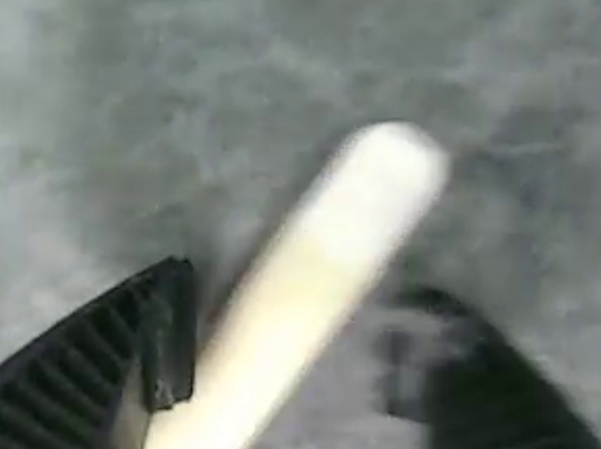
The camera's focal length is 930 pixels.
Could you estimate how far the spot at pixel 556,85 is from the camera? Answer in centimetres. Around 10.7cm.
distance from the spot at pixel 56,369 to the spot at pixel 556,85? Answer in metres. I get 0.065m.
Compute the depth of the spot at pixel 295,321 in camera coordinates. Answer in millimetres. Its depth is about 119mm.
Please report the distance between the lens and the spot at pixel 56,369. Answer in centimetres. Around 10.5cm.
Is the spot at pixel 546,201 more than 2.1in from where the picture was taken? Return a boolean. True
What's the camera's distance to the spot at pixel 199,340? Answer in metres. 0.124m from the camera.
